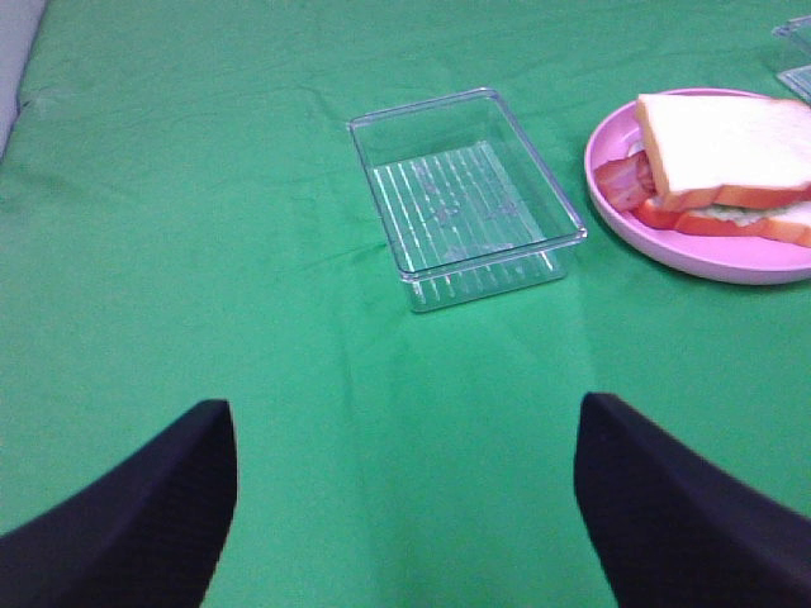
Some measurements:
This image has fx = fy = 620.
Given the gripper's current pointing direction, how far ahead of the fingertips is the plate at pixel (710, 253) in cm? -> about 33.3 cm
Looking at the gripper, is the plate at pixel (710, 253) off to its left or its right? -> right
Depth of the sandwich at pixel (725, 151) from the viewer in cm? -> about 46.3 cm
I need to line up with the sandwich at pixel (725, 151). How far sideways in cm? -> 24.2 cm to the right
